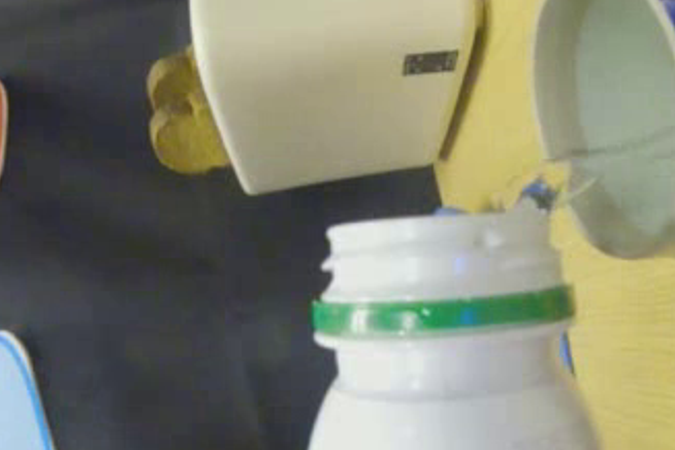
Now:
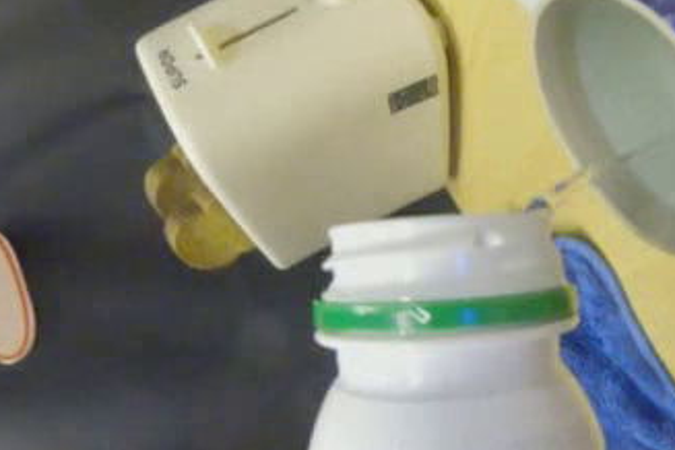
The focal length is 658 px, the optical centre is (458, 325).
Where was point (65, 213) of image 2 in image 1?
[66, 82]
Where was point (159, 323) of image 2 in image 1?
[113, 213]
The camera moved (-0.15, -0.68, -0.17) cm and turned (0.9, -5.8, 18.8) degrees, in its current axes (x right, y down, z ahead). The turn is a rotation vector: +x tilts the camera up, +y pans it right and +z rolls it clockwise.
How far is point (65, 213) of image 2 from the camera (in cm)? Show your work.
Match in image 1: (66, 82)
Lens distortion: too large to triangulate
Depth by eye ≈ 54.8 cm
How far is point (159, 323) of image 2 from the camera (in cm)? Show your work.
Match in image 1: (113, 213)
Lens distortion: too large to triangulate
Depth by eye ≈ 55.1 cm
